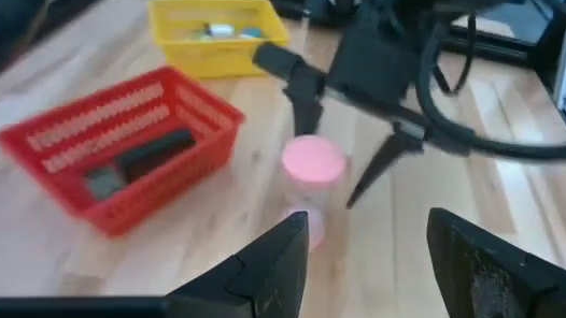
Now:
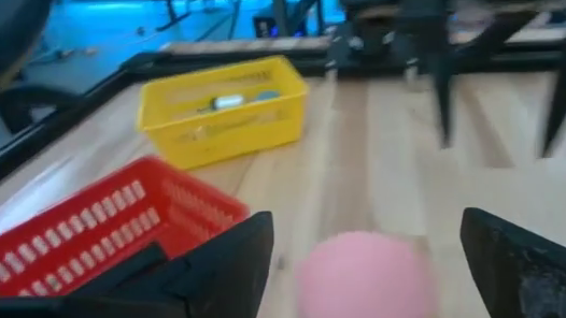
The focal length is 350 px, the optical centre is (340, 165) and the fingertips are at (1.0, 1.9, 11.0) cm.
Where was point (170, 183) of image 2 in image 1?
[184, 89]
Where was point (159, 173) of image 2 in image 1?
[176, 80]
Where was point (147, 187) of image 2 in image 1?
[165, 89]
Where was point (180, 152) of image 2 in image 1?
[184, 64]
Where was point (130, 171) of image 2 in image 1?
[154, 75]
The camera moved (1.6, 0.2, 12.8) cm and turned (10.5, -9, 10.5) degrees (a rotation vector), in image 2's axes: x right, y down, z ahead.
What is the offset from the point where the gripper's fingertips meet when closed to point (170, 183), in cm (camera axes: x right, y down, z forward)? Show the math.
In image 1: (184, 89)
Lens distortion: small
With the camera's turn undone = (184, 89) rotated by (-10.5, 9, -10.5) degrees = (243, 179)
Disparity in x = 243 - 170 = 73 px
Pixels from centre = 243 - 340 = -97 px
Depth = (focal length * move right - pixels from centre * move ahead) / disparity = (350 * 1.6 - (-97) * 12.8) / 73 = (560 - (-1241.6)) / 73 = 1801.6 / 73 = 24.7 cm
Right of the camera = (x - centre x) * depth / focal length = (170 - 340) * 24.7 / 350 = -12.0 cm
Down from the camera = (y - centre y) * depth / focal length = (183 - 165) * 24.7 / 350 = 1.3 cm
Offset = (right, down, depth) - fingertips = (-12.0, 1.3, 24.7) - (1.0, 1.9, 11.0) = (-13.0, -0.6, 13.7) cm
Between the fingers? no
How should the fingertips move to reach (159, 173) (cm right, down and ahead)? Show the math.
In image 1: (176, 80)
Lens distortion: small
With the camera's turn undone = (176, 80) rotated by (-10.5, 9, -10.5) degrees = (235, 172)
Disparity in x = 235 - 159 = 76 px
Pixels from centre = 235 - 340 = -105 px
Depth = (focal length * move right - pixels from centre * move ahead) / disparity = (350 * 1.6 - (-105) * 12.8) / 76 = (560 - (-1344)) / 76 = 1904 / 76 = 25.1 cm
Right of the camera = (x - centre x) * depth / focal length = (159 - 340) * 25.1 / 350 = -13.0 cm
Down from the camera = (y - centre y) * depth / focal length = (173 - 165) * 25.1 / 350 = 0.6 cm
Offset = (right, down, depth) - fingertips = (-13.0, 0.6, 25.1) - (1.0, 1.9, 11.0) = (-14.0, -1.3, 14.1) cm
Between the fingers? no
